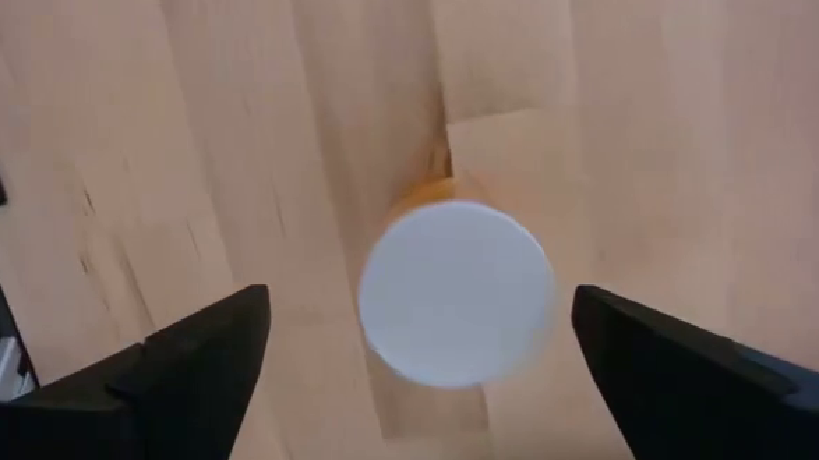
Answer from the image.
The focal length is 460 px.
sideways alignment to the cap at [456, 292] (millimeters) ... 4 right
